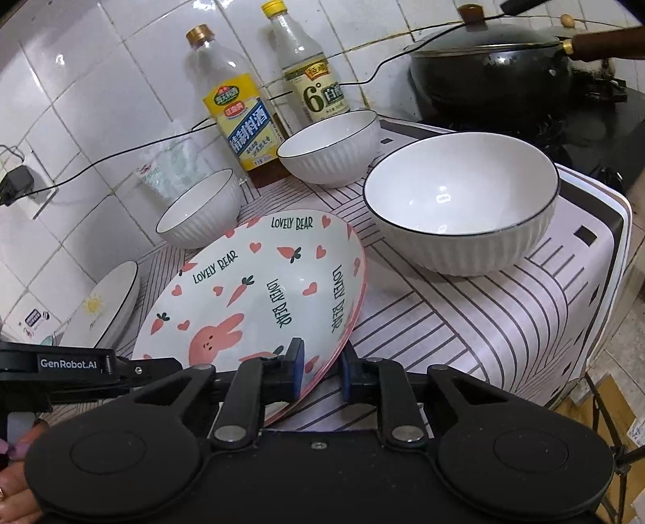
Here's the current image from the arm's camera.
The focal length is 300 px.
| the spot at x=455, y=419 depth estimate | 6.2 centimetres |
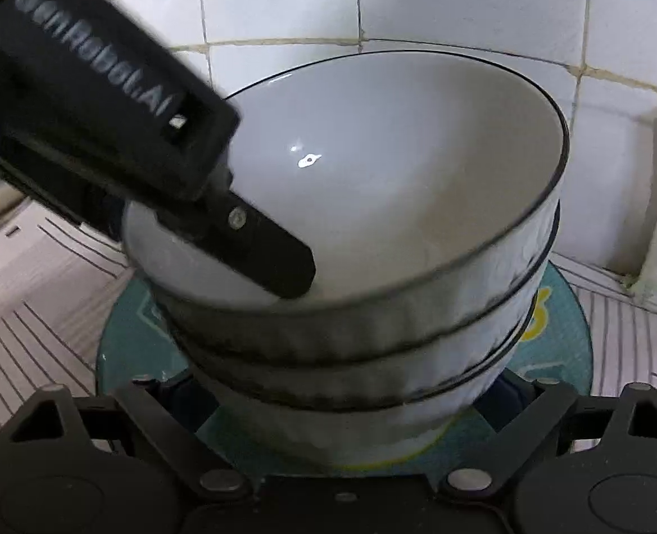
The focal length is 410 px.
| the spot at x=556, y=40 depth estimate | 19.5 centimetres |
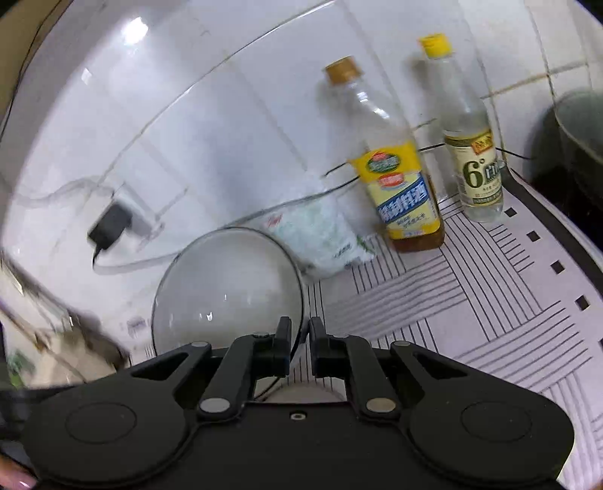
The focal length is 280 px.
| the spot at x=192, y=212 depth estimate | 38.7 centimetres |
